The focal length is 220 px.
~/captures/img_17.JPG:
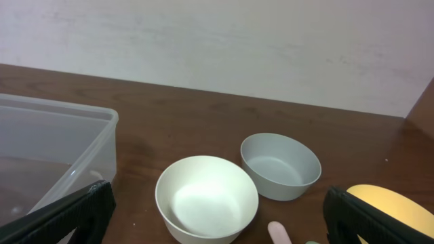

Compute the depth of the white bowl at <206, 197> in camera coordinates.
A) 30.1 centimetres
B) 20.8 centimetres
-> A
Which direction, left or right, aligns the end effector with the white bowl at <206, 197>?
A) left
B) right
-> A
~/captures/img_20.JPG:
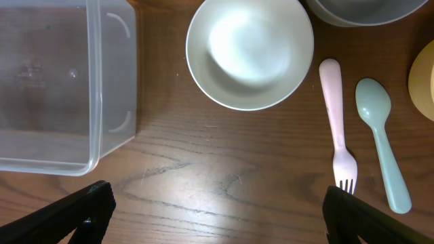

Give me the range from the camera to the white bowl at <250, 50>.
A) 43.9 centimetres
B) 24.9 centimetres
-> B
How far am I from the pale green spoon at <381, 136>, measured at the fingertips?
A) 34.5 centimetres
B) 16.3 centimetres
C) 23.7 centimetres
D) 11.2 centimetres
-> C
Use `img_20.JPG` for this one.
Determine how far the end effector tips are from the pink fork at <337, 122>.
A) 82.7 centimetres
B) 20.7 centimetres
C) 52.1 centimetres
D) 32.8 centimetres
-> B
